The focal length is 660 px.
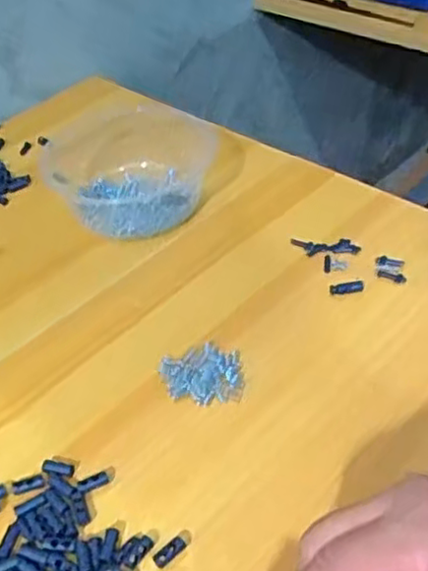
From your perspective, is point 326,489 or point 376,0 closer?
point 326,489

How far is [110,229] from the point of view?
52.6 cm

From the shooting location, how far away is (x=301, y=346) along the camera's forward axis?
44.0 cm

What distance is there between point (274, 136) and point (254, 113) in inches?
3.25

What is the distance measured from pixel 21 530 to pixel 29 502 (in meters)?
0.017

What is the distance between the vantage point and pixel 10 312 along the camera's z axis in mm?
479

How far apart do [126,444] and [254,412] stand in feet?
0.264

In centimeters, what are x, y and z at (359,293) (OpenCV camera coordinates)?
(10.2, 0.6, 46.9)

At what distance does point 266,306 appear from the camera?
18.46 inches

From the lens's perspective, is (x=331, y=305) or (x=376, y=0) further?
(x=376, y=0)

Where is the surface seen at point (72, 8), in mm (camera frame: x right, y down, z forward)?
(-147, -286, 694)

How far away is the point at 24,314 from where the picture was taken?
476mm

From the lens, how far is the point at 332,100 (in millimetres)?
1126

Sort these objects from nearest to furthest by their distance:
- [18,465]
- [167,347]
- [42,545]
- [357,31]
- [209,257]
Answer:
[42,545], [18,465], [167,347], [209,257], [357,31]

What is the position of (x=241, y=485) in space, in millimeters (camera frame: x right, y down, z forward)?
(16, 113, 369)

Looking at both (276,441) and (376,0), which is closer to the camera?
(276,441)

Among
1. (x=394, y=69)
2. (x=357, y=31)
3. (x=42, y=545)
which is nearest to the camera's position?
(x=42, y=545)

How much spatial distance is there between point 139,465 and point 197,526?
2.06 inches

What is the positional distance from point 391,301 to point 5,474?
27.9 centimetres

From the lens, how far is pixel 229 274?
49.7 centimetres

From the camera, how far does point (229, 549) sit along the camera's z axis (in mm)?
341

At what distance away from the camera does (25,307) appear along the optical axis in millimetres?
481

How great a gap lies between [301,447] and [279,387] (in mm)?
44
